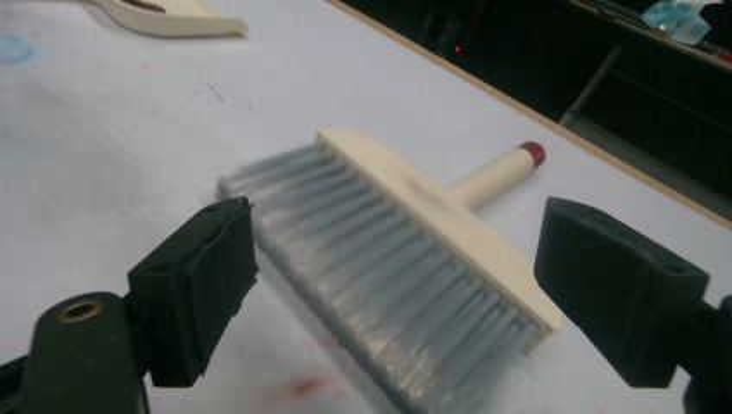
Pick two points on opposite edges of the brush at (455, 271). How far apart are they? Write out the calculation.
Real size ≈ 15.2 cm
Endpoints: (335, 130), (523, 352)
Size in the image = sqrt((523 - 335)^2 + (352 - 130)^2) = 291 px
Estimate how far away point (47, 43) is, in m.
0.247
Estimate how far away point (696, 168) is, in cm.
133.7
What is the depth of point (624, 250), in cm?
7.3
